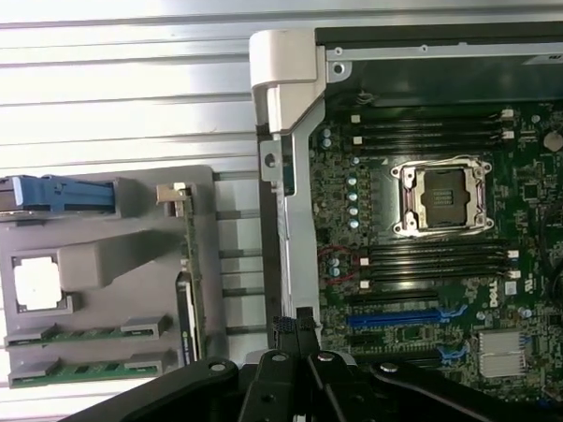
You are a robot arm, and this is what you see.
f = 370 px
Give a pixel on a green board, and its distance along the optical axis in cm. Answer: (354, 212), 35.3 cm
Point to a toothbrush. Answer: no toothbrush visible
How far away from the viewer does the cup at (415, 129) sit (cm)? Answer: not in view
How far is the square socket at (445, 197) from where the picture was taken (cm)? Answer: ~36.3 cm
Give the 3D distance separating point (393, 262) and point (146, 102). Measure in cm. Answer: ~29.5 cm
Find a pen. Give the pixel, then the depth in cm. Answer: not in view
